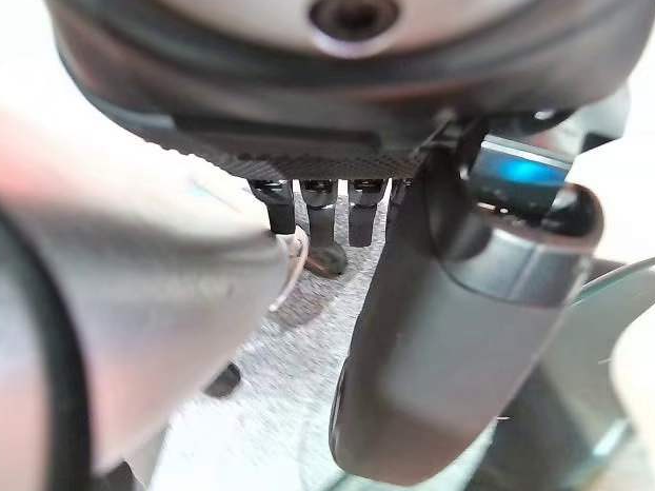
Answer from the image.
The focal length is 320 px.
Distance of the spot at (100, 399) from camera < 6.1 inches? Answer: Yep
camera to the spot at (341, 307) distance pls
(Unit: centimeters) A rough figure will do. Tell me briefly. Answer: The spot at (341, 307) lies at roughly 58 centimeters from the camera.
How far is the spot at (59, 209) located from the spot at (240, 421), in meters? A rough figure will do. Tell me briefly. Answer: The straight-line distance between the spot at (59, 209) and the spot at (240, 421) is 0.59 meters.
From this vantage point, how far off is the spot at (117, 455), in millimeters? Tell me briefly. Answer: The distance between the lens and the spot at (117, 455) is 102 millimeters.
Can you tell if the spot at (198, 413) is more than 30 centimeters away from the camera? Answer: Yep
